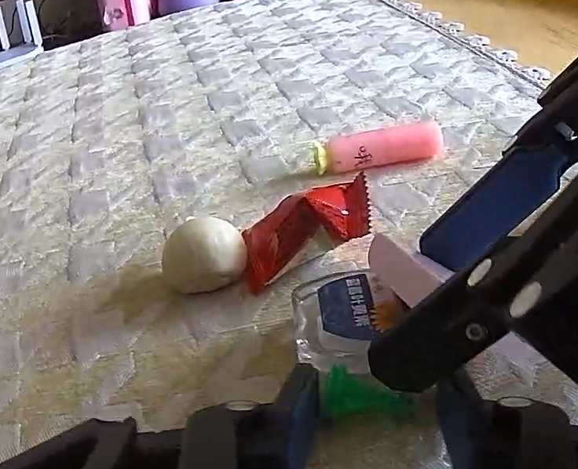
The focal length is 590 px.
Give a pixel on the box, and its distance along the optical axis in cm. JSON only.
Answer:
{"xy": [398, 265], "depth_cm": 16.1}

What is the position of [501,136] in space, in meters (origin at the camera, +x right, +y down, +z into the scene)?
(0.107, -0.051, 0.283)

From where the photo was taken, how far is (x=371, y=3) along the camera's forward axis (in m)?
0.50

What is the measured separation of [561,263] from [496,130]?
216 mm

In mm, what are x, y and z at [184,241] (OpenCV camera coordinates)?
(-37, 2, 206)

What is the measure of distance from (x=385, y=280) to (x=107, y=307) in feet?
0.36

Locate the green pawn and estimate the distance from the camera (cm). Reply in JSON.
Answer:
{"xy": [363, 396], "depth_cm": 15.8}

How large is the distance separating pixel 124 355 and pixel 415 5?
417 mm

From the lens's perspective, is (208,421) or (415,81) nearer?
(208,421)

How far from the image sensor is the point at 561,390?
6.22 inches

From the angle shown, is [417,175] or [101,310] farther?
[417,175]

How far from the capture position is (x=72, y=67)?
0.45 m

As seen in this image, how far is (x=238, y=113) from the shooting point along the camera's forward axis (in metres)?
0.34

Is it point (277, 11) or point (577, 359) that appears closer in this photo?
point (577, 359)

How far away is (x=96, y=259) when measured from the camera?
238mm

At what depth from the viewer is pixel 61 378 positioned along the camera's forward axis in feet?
0.61

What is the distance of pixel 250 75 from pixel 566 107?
259 millimetres

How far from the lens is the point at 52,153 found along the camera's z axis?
326 millimetres

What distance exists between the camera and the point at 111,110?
0.36m
